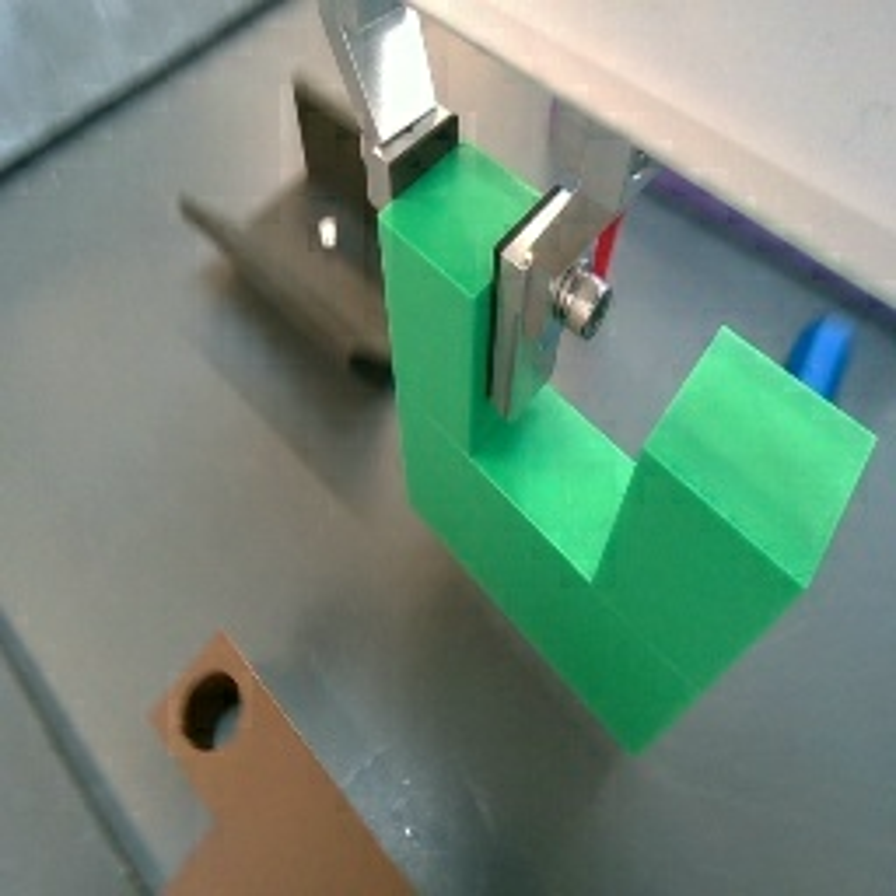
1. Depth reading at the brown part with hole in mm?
97 mm.
